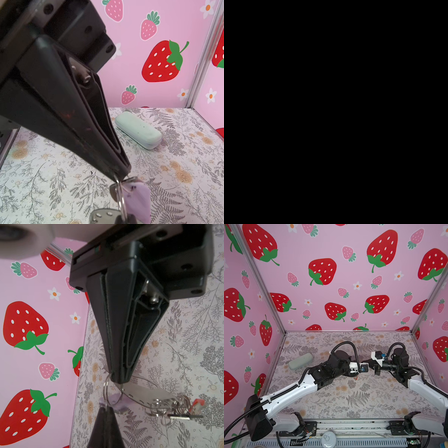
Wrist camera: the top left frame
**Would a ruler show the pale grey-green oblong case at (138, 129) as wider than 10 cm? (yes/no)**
No

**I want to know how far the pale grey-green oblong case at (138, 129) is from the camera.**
About 546 mm

